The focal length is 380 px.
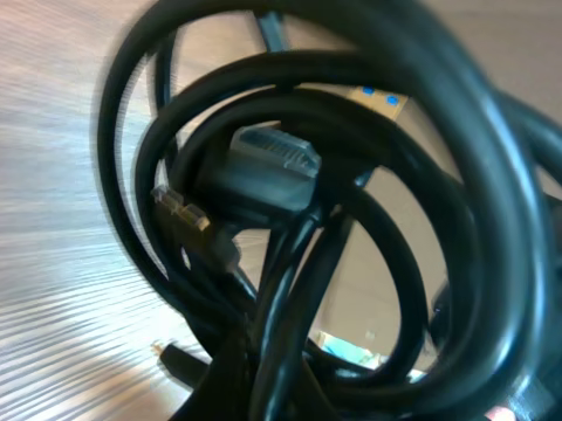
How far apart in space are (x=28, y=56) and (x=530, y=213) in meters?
0.238

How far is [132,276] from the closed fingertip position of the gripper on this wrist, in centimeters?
25.0

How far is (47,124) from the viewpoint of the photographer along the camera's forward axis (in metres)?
0.217

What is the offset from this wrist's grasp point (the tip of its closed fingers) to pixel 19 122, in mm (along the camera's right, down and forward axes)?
(-140, -83, 108)

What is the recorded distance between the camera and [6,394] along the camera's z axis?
24.0cm

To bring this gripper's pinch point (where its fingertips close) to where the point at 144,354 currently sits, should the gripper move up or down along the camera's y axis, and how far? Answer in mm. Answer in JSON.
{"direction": "down", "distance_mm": 104}

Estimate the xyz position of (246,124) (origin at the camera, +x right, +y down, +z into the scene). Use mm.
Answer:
(-10, -24, 104)

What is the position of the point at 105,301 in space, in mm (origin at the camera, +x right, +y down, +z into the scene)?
(-139, 72, 294)

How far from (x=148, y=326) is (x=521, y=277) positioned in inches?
13.25

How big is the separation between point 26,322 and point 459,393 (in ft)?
0.849

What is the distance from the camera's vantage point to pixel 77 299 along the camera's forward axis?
27.0 centimetres

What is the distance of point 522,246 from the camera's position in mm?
72

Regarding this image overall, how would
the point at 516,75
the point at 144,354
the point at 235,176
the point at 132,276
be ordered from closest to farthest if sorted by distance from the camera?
1. the point at 235,176
2. the point at 132,276
3. the point at 144,354
4. the point at 516,75

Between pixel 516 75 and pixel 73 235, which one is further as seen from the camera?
pixel 516 75

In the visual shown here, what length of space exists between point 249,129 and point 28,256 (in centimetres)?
20.0

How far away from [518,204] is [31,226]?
9.83 inches

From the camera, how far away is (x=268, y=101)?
0.100 m

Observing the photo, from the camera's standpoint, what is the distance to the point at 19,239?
0.220 metres

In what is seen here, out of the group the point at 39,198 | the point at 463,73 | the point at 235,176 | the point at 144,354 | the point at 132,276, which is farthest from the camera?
the point at 144,354

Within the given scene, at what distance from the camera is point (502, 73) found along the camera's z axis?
0.752 metres

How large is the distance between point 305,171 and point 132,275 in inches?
10.06

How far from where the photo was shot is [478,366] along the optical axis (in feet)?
0.265

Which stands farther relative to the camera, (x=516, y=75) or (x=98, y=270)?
(x=516, y=75)

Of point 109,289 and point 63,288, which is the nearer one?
point 63,288

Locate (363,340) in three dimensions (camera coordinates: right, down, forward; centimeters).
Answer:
(18.7, 29.8, 87.5)

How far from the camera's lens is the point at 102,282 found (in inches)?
11.24

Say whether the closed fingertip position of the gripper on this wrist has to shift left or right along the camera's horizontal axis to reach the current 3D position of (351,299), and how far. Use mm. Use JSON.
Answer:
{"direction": "right", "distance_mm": 167}
